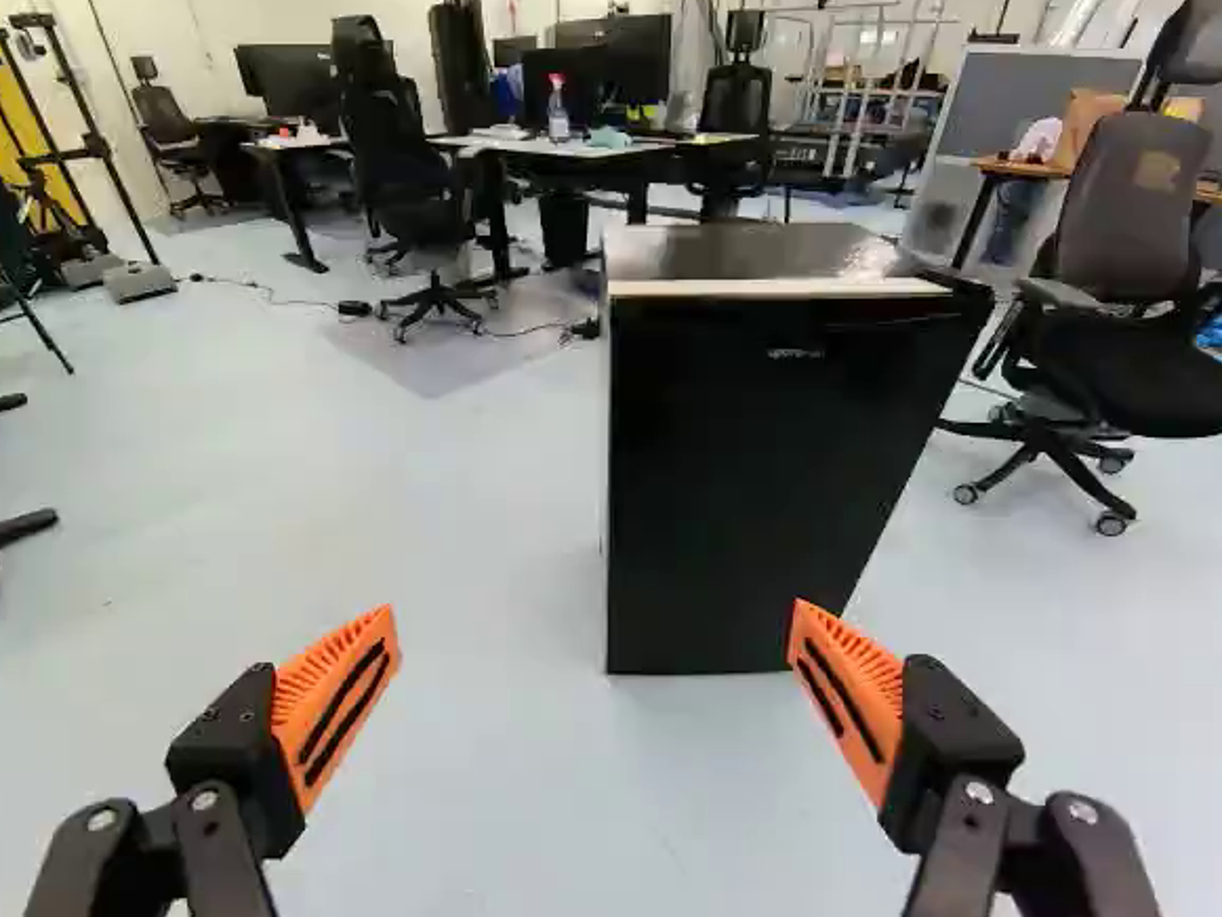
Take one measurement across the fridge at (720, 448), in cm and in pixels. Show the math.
True size ≈ 46.2 cm
Opposite edges: (607, 449), (925, 447)
Size in pixels = √((925 - 607)² + (449 - 447)²) = 318 px
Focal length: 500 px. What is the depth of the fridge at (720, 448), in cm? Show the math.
Distance from the camera = focal length × true size / size in pixels = 500 × 46.2 / 318 = 72.6 cm
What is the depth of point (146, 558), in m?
1.37
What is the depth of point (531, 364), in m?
2.28
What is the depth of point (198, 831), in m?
0.10
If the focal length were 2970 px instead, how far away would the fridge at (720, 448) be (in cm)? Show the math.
Distance from the camera = focal length × true size / size in pixels = 2970 × 46.2 / 318 = 431.5 cm
